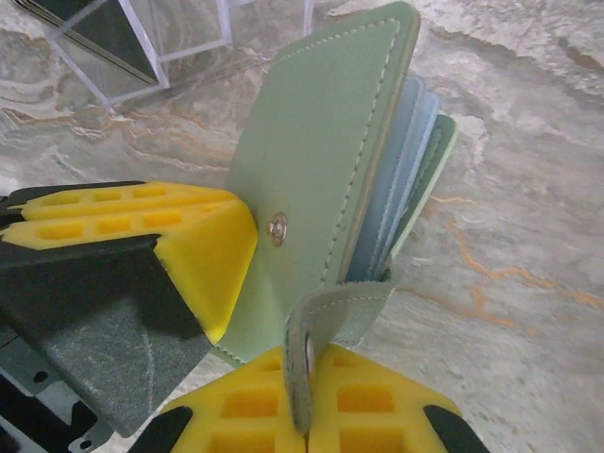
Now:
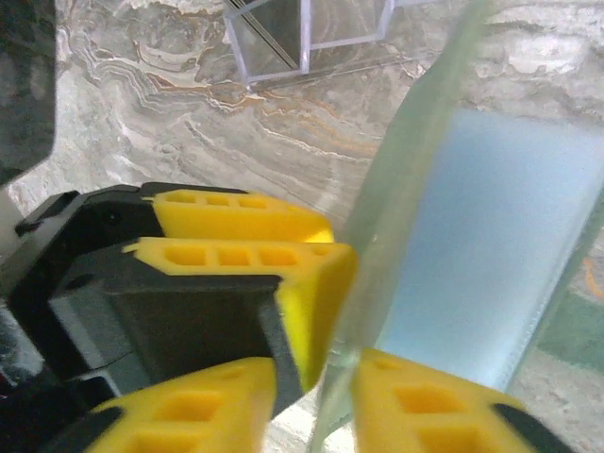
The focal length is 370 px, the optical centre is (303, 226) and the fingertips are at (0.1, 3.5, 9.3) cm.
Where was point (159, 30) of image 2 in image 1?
[8, 59]
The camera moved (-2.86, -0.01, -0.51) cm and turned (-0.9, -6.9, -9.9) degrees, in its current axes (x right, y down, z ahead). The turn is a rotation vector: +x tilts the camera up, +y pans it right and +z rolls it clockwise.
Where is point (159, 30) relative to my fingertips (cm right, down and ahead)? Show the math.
In image 1: (8, 59)
Lens distortion: small
With the camera's turn undone = (8, 59) rotated by (0.9, 6.9, 9.9) degrees = (103, 24)
Disparity in x = 103 − 159 = -56 px
Pixels from centre = 103 − 303 = -200 px
Depth = (focal length × move right − pixels from centre × move ahead) ÷ disparity = (370 × (-2.86) − (-200) × (-0.51)) ÷ (-56) = (-1058.2 − 102) ÷ (-56) = -1160.2 ÷ (-56) = 20.7 cm
Right of the camera ≈ -8.2 cm
Down from the camera ≈ -11.1 cm
From the fingertips = (right, down, depth) − fingertips = (-8.2, -11.1, 20.7) − (0.1, 3.5, 9.3) = (-8.3, -14.6, 11.4) cm
Between the fingers? no
